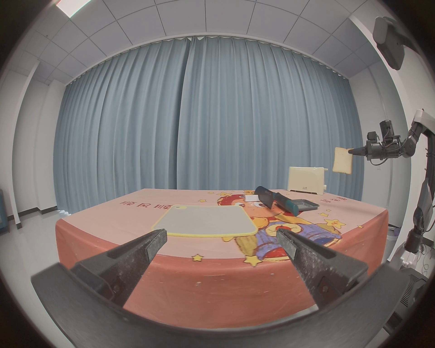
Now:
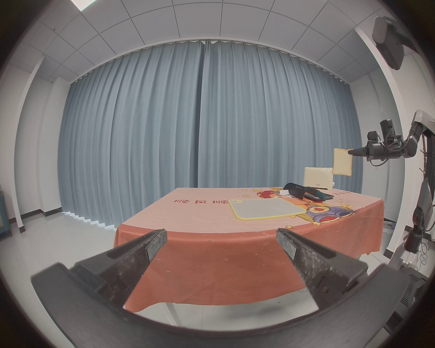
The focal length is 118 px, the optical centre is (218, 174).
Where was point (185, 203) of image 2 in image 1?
[129, 205]
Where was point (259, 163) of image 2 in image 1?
[244, 162]
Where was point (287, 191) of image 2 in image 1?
[256, 196]
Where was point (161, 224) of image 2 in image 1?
[83, 222]
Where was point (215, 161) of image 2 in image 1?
[195, 161]
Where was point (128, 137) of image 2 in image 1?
[113, 137]
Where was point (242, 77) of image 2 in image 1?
[228, 72]
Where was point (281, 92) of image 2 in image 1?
[271, 86]
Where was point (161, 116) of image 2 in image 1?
[143, 115]
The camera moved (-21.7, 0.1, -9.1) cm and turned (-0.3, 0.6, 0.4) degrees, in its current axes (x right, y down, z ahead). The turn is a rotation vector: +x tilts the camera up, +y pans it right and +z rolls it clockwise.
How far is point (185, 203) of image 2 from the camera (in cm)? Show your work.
In image 1: (129, 205)
Lens distortion: too large to triangulate
Depth by eye ≈ 46.8 cm
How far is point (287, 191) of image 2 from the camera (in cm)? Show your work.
In image 1: (256, 196)
Lens distortion: too large to triangulate
Depth by eye ≈ 59.0 cm
